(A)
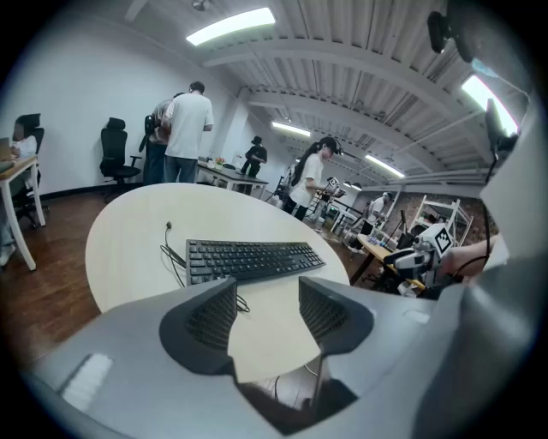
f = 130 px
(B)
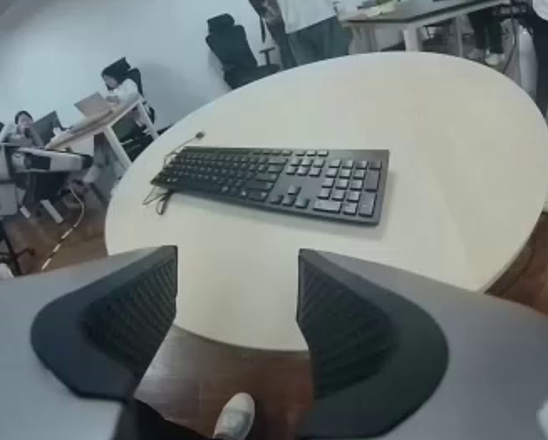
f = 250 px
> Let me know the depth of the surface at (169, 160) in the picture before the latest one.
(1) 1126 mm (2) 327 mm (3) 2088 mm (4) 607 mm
(1) 1126 mm
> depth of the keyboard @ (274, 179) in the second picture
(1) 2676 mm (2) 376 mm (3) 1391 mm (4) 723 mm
(2) 376 mm
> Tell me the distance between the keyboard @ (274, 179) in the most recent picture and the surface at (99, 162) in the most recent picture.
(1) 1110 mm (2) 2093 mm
(2) 2093 mm
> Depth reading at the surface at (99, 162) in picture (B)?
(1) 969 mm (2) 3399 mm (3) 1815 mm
(3) 1815 mm
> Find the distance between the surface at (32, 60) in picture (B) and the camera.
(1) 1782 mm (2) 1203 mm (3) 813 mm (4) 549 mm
(1) 1782 mm
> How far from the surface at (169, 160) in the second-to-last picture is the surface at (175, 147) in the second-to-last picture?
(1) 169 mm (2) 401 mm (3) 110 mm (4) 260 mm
(1) 169 mm
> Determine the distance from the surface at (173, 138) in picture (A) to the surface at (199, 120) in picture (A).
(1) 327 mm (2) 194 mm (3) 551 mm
(1) 327 mm
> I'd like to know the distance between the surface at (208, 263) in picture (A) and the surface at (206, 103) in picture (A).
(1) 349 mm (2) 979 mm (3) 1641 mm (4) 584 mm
(3) 1641 mm
